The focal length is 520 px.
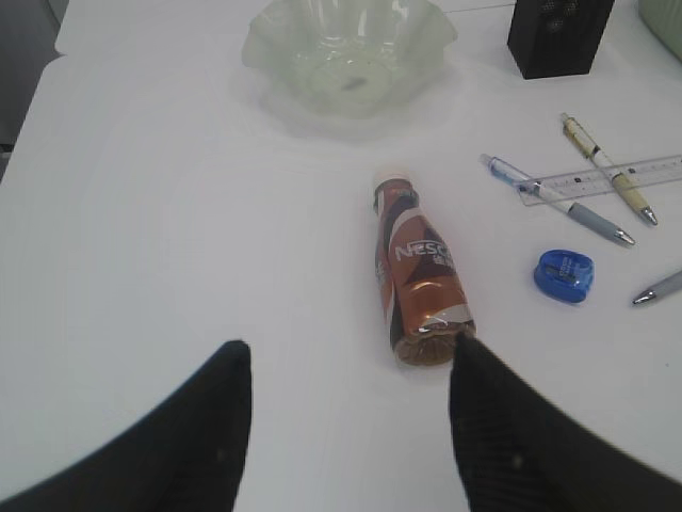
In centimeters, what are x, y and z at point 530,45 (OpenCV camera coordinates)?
(19.6, -20.0, 55.0)

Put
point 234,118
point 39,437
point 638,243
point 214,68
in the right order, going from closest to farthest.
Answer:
point 39,437
point 638,243
point 234,118
point 214,68

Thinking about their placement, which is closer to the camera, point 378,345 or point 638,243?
point 378,345

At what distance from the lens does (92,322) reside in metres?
0.41

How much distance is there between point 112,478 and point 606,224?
1.447ft

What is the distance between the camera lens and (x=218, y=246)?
44.8cm

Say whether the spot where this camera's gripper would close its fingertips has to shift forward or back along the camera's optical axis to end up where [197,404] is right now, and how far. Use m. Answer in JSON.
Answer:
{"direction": "back", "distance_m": 0.032}

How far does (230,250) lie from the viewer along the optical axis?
0.45 meters

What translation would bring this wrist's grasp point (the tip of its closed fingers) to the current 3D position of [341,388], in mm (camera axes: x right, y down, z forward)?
(-3, 73, 246)

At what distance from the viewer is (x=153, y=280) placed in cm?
43.1

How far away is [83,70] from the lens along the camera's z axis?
0.63m

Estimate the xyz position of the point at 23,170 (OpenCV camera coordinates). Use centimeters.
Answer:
(-31.5, -6.7, 52.4)

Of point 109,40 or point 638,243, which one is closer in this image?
point 638,243

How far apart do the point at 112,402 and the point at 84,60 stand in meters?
0.46

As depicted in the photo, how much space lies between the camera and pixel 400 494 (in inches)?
12.74

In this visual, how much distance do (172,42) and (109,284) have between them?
1.193 feet

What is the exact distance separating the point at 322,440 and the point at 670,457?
0.717 feet

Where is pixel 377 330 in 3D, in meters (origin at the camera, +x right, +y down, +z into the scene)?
(0.027, 0.069, 0.392)

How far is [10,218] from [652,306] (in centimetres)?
54.7

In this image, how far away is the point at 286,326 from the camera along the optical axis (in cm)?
39.8

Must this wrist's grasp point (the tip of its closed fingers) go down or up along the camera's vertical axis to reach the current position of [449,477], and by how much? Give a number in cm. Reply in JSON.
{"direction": "down", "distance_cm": 11.7}

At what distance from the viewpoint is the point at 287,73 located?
574 mm

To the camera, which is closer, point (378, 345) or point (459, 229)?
point (378, 345)

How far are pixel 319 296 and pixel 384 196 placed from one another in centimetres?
9.5

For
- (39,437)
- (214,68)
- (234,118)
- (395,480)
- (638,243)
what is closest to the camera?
(395,480)

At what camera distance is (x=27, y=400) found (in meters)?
0.37

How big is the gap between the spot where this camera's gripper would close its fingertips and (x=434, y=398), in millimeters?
258
